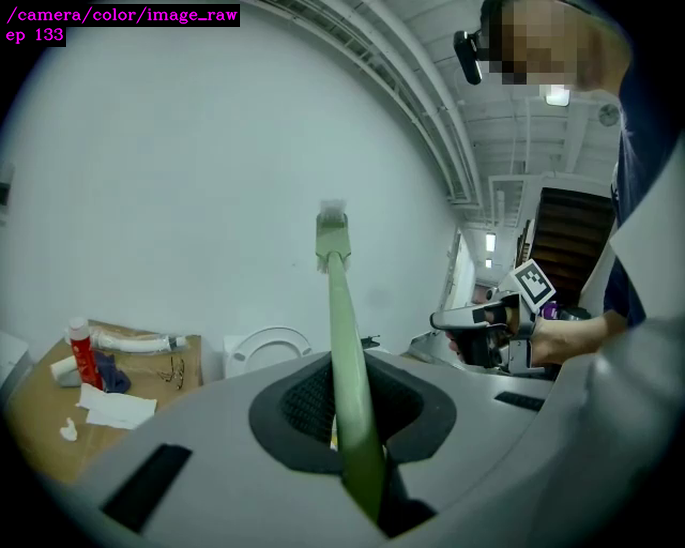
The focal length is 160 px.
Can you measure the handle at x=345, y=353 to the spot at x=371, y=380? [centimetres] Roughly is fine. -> 2 centimeters
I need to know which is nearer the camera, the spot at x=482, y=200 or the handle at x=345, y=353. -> the handle at x=345, y=353
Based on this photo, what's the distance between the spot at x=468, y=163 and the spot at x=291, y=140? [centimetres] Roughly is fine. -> 173 centimeters
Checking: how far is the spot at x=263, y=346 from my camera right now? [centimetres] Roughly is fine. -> 52 centimeters
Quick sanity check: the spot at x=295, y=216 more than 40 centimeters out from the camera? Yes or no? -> yes
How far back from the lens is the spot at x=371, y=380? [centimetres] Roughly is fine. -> 8 centimeters
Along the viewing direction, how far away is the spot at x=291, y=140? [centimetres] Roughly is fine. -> 62 centimeters
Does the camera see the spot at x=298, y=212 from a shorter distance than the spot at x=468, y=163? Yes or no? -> yes
